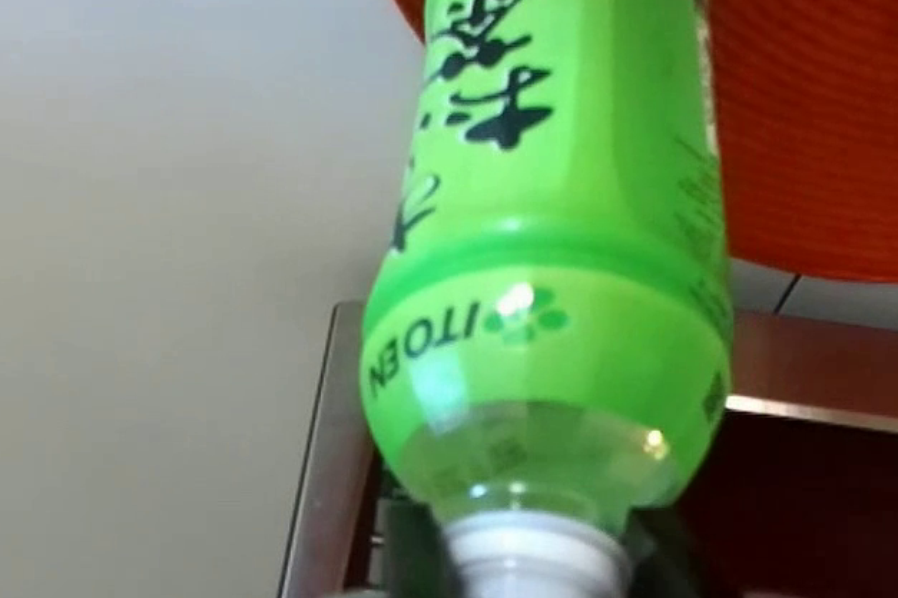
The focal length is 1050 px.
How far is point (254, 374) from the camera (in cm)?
43.7
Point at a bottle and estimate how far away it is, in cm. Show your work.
Pixel: (550, 308)
Opposite edges: (364, 328), (731, 328)
Apparent size = 731 - 364 = 367 px
Actual size ≈ 6.2 cm
Depth = focal length · actual size / apparent size = 1050 · 6.2 / 367 = 17.7 cm
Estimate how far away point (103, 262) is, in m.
0.398
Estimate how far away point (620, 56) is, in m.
0.188
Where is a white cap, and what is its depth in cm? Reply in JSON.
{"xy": [544, 570], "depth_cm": 15.6}
